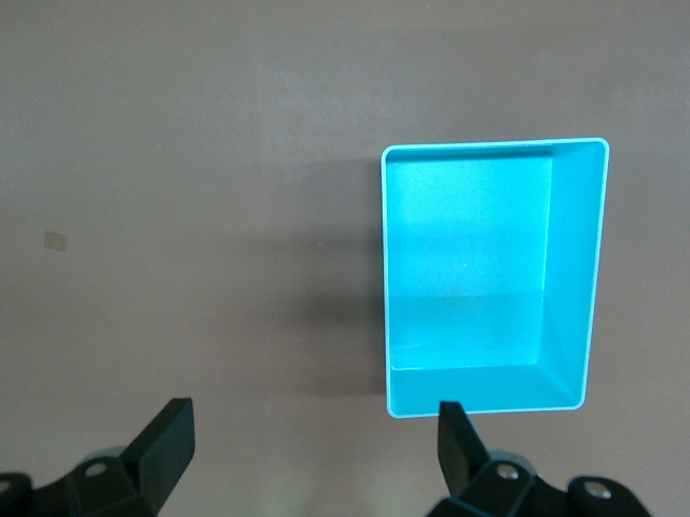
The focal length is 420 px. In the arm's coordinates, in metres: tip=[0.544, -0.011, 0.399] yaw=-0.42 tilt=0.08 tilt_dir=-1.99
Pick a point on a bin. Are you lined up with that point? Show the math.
Bin: pixel (577, 280)
Going straight down, the gripper lands at: (336, 246)
Offset right in the image ≈ 0.288 m
Offset up in the image ≈ -0.034 m
Image right, in the arm's axes = (cos(yaw), sin(yaw)) = (cos(-0.42), sin(-0.42)) = (0.913, -0.408)
Image up, in the arm's axes = (-sin(yaw), cos(yaw)) = (0.408, 0.913)
Move = offset right × image right + offset up × image up = 0.288 × (0.913, -0.408) + (-0.034) × (0.408, 0.913) = (0.249, -0.149) m
Goal = tip + move = (0.544, -0.011) + (0.249, -0.149) = (0.793, -0.160) m
Distance to move = √(0.249² + (-0.149)²) = 0.290 m
Lined up (within 0.02 m)? 0.290 ≥ 0.02, so no
